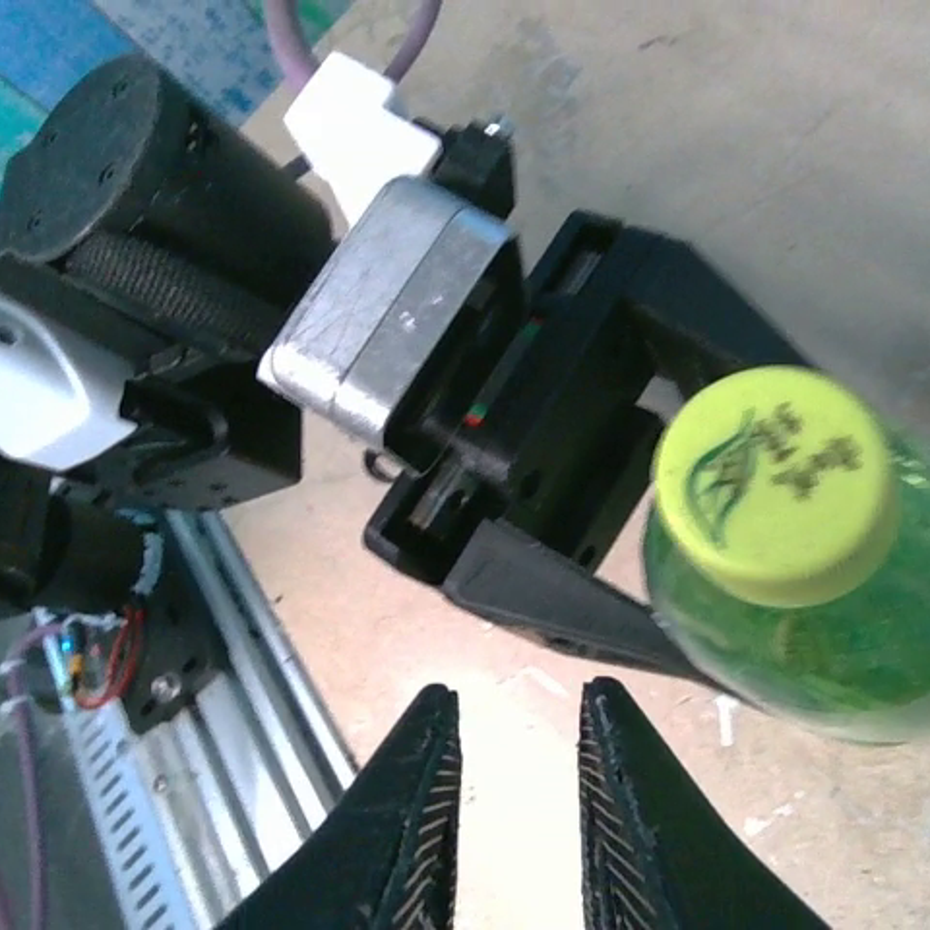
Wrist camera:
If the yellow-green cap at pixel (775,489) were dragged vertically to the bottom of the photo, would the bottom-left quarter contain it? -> no
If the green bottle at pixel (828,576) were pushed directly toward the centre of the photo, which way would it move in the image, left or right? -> left
